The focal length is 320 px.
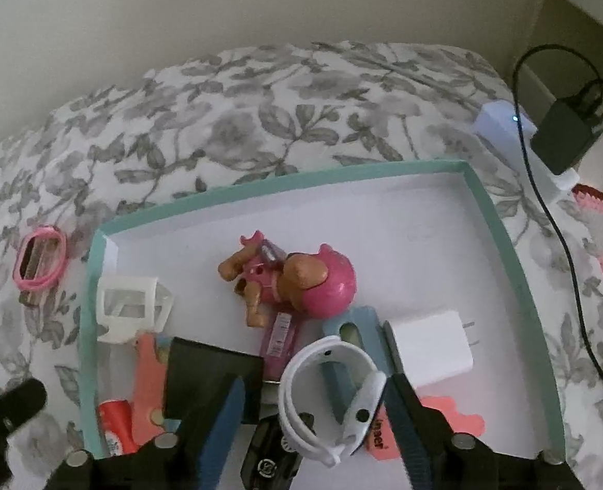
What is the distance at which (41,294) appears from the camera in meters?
0.226

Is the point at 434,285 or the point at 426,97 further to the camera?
the point at 426,97

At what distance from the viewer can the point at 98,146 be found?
0.315 meters

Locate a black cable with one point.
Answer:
[568, 255]

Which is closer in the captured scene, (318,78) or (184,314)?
(184,314)

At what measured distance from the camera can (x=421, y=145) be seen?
0.880 feet

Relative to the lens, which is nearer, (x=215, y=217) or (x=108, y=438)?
(x=108, y=438)

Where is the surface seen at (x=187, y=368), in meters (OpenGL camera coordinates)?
(-0.061, -0.063, -0.150)

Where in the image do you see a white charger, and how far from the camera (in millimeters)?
[432, 348], 155 millimeters

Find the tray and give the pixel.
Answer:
(340, 215)

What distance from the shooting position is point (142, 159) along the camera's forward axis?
0.928 feet

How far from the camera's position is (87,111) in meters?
0.368

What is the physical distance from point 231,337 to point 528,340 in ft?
0.650

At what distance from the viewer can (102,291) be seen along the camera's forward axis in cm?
18.5

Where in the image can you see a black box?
(211, 379)

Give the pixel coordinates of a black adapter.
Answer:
(563, 130)

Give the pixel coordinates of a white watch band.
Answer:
[331,397]

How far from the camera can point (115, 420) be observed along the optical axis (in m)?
0.150

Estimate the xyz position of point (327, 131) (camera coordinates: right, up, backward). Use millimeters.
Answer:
(23, 105, -280)

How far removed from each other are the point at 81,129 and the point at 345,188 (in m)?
0.376

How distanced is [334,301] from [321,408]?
66 mm

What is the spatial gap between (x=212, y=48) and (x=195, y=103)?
17.2 cm

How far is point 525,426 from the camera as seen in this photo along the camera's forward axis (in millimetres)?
146
